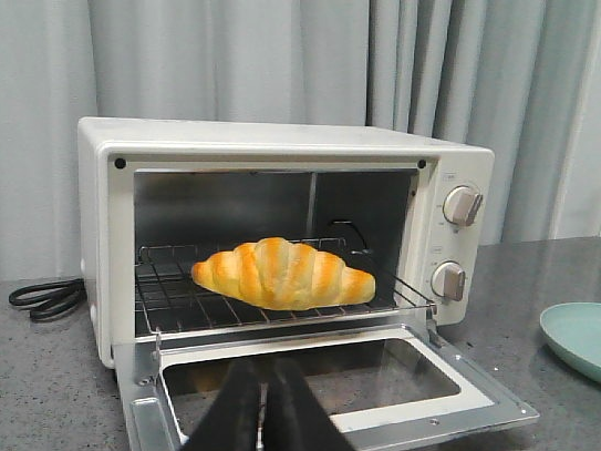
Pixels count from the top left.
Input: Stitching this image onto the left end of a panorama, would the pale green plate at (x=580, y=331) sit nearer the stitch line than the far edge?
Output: yes
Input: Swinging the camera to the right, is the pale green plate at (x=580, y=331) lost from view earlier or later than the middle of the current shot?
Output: later
